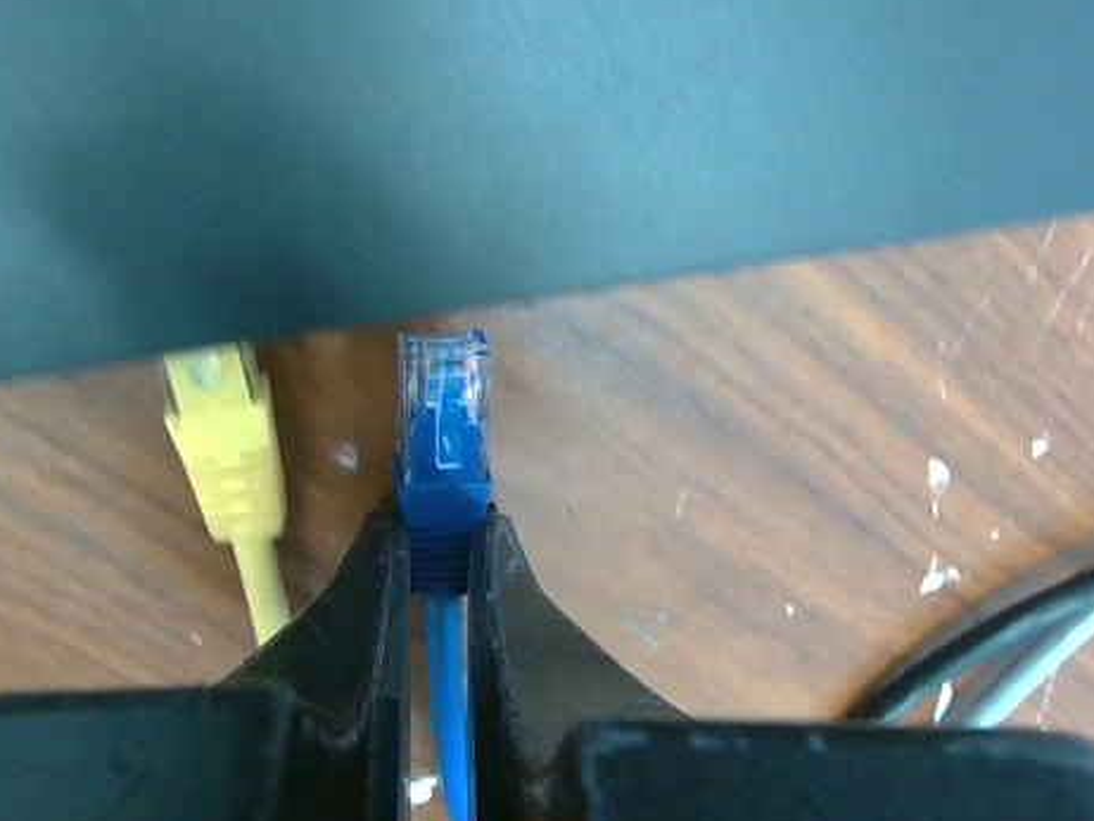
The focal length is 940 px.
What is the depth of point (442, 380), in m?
0.124
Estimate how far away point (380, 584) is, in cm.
10.7
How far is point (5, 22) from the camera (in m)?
0.089
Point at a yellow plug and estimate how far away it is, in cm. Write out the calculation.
Position in the image: (221, 423)
Edges: (199, 502), (283, 487)
Apparent size = sqrt((283 - 199)**2 + (502 - 487)**2) = 85 px
Real size ~ 1.2 cm
Depth = focal length * real size / apparent size = 940 * 1.2 / 85 = 13.3 cm
